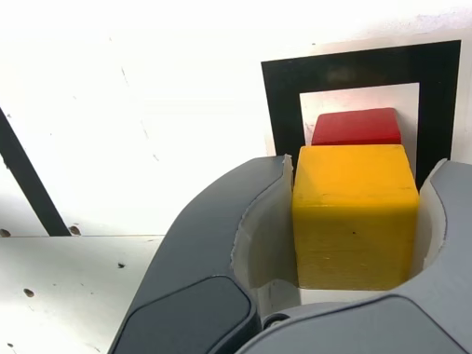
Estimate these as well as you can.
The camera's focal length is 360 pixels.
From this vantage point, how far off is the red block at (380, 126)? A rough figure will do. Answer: I'd estimate 170 millimeters.
